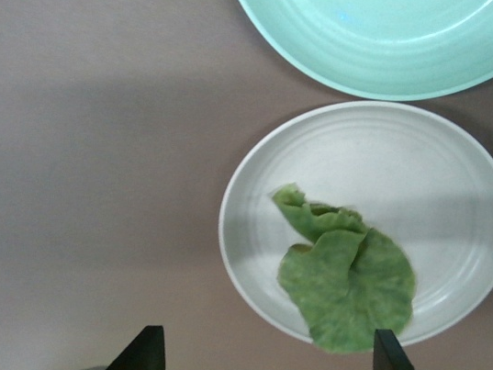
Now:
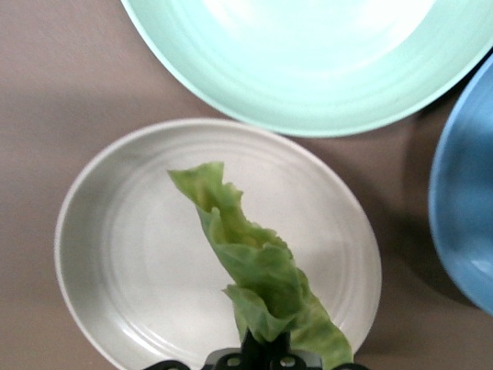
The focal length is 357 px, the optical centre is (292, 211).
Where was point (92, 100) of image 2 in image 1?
[213, 99]
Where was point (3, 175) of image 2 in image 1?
[147, 177]
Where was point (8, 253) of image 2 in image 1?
[157, 241]
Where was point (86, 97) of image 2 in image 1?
[208, 98]
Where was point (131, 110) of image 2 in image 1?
[247, 102]
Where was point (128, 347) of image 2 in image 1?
[268, 306]
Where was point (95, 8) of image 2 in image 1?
[209, 17]
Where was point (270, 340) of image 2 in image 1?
on the gripper
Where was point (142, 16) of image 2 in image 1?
[261, 18]
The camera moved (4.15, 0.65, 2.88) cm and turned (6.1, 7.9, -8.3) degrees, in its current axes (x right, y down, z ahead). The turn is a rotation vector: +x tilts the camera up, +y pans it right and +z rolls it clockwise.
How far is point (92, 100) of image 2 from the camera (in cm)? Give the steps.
Same point in image 1: (213, 99)
Lens distortion: small
Corrected for the turn = (213, 99) rotated by (-6.1, -7.9, 8.3) degrees = (177, 122)
Parallax in x = 177 − 92 = 85 px
Pixels from centre = 177 − 292 = -115 px
Depth = (focal length × move right − pixels from centre × move ahead) / parallax = (357 × 4.15 − (-115) × 2.88) / 85 = (1481.55 − (-331.2)) / 85 = 1812.75 / 85 = 21.3 cm
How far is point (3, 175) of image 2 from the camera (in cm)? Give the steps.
Same point in image 1: (147, 177)
Lens distortion: small
Corrected for the turn = (147, 177) rotated by (-6.1, -7.9, 8.3) degrees = (92, 189)
Parallax in x = 92 − 3 = 89 px
Pixels from centre = 92 − 292 = -200 px
Depth = (focal length × move right − pixels from centre × move ahead) / parallax = (357 × 4.15 − (-200) × 2.88) / 89 = (1481.55 − (-576)) / 89 = 2057.55 / 89 = 23.1 cm
